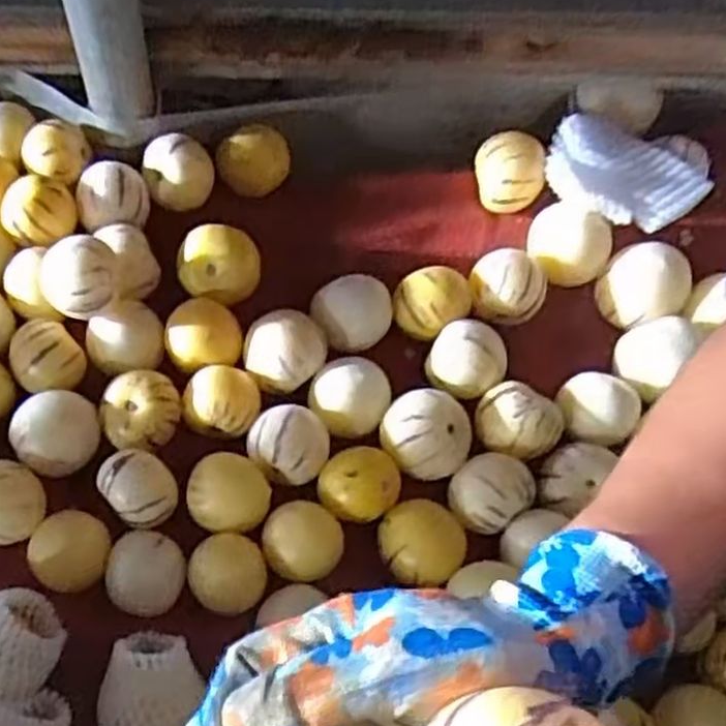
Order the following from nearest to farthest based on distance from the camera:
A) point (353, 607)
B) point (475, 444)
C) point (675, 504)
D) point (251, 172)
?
point (353, 607) → point (675, 504) → point (475, 444) → point (251, 172)

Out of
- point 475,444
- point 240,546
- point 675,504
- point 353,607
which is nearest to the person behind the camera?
point 353,607

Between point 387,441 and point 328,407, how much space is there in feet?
0.149

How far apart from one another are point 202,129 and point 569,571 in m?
0.475

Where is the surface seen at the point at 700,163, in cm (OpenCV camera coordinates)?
(24.2, -14.2, 67.2)

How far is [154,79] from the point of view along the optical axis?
2.091 feet

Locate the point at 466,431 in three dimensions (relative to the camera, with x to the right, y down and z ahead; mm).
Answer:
(67, 48, 562)

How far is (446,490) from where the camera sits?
0.562m

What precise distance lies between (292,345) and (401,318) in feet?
0.299

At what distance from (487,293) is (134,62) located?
297 millimetres

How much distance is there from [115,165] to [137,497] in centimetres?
25.0

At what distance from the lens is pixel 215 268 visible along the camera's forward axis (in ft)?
1.908

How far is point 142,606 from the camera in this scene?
1.621ft

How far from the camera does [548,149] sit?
667 millimetres

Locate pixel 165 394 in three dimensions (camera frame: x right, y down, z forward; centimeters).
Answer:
(-13.5, 2.2, 53.8)

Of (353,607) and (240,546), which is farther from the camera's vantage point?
(240,546)

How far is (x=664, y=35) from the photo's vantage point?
62.8 centimetres

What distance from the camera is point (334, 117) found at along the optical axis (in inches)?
27.73

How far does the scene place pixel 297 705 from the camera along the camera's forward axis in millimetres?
233

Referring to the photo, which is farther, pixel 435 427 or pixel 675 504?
pixel 435 427

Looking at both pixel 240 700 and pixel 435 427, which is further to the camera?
pixel 435 427

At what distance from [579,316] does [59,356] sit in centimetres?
38.8

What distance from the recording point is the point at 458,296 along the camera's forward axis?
1.963 ft
